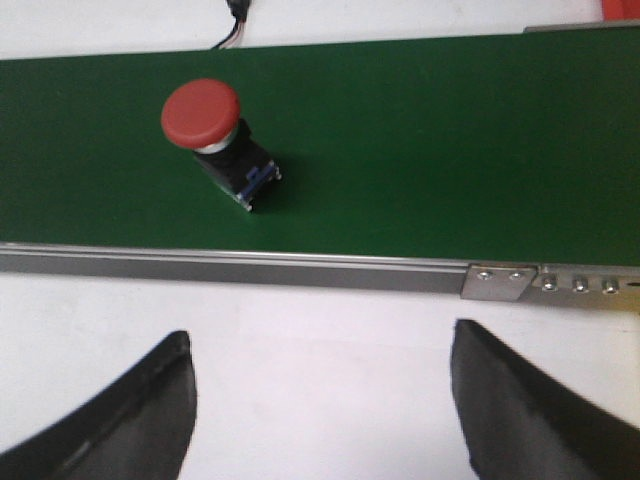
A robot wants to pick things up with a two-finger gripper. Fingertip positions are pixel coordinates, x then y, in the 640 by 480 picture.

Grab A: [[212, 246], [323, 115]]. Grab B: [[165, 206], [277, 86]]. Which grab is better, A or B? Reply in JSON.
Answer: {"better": "B", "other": "slips"}

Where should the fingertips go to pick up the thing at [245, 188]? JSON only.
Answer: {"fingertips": [[173, 179], [272, 113]]}

